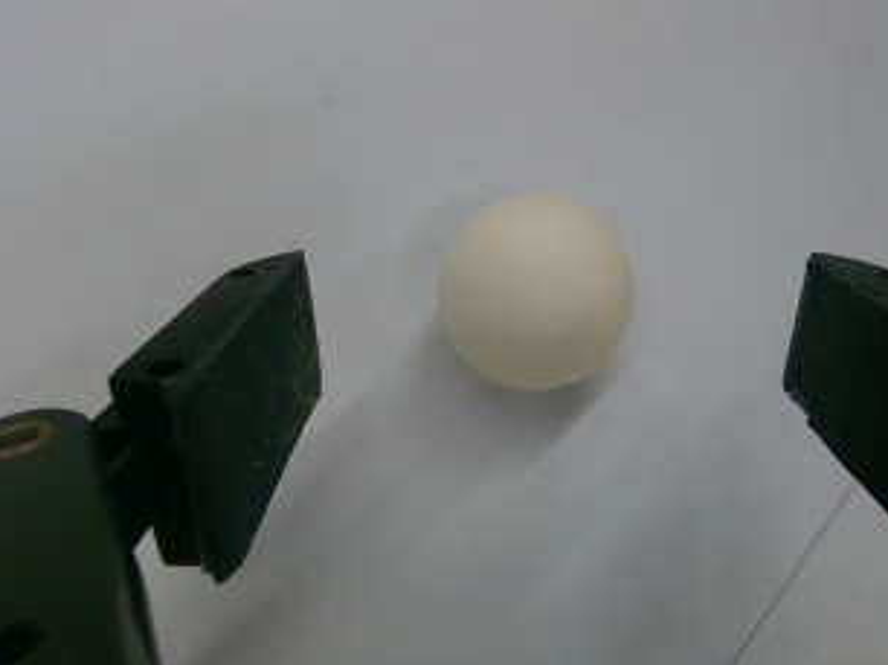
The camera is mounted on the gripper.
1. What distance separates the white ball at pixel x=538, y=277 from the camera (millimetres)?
116 millimetres.
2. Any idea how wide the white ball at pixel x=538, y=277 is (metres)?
0.038 metres.
